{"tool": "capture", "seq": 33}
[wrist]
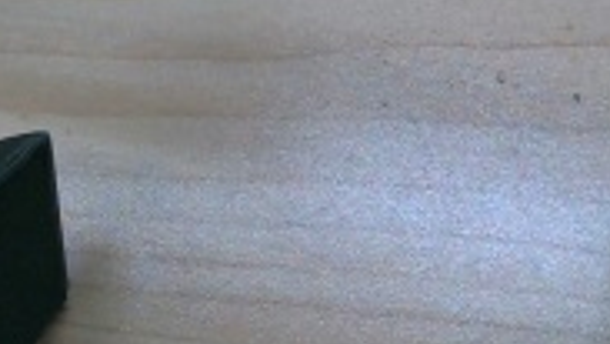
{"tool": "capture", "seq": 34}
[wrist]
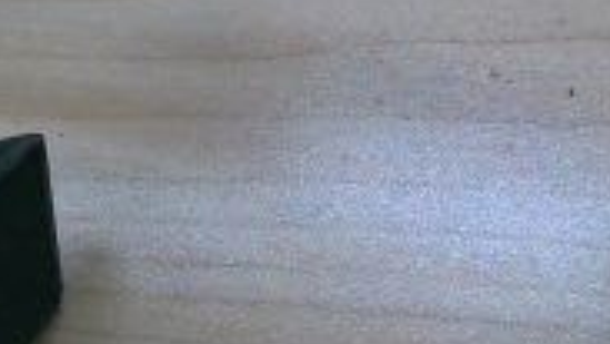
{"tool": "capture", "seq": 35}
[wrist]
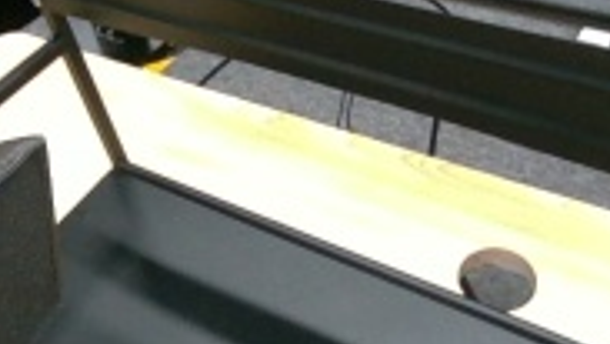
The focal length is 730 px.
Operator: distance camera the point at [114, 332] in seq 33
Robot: I'd estimate 13.8 cm.
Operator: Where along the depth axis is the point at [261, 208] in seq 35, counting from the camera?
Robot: It's roughly 51.8 cm from the lens.
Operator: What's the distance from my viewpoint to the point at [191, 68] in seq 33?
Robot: About 16.0 cm from the camera.
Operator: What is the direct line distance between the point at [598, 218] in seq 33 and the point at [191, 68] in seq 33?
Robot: Straight line: 9.1 cm.
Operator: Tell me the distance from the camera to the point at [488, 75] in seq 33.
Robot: It's about 15.7 cm away.
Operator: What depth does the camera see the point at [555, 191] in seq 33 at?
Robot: The depth is 14.6 cm.
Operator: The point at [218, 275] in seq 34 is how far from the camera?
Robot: Estimated at 14.2 cm.
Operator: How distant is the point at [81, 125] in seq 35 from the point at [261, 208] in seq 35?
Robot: Roughly 18.9 cm in a straight line.
